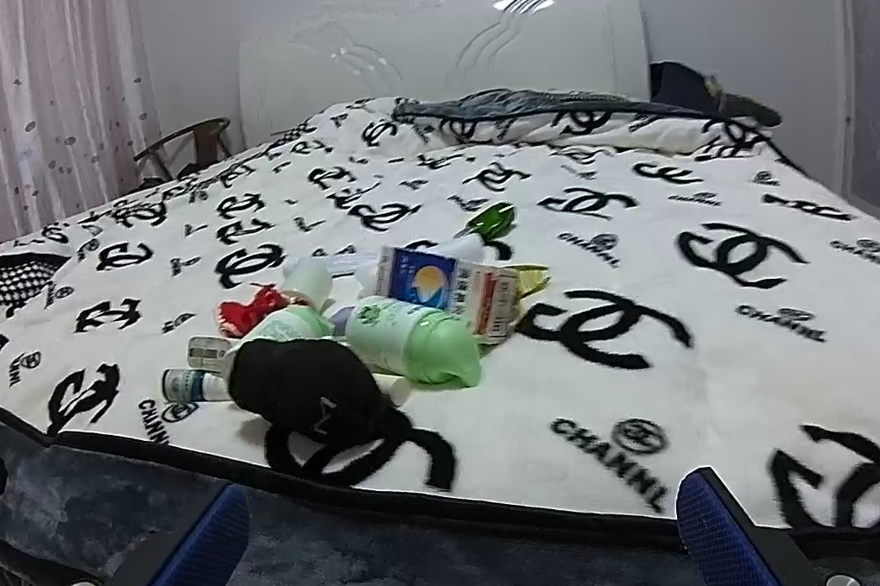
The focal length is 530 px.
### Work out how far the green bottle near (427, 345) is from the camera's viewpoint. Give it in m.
0.32m or so.

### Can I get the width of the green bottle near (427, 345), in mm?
I'd say 45mm.

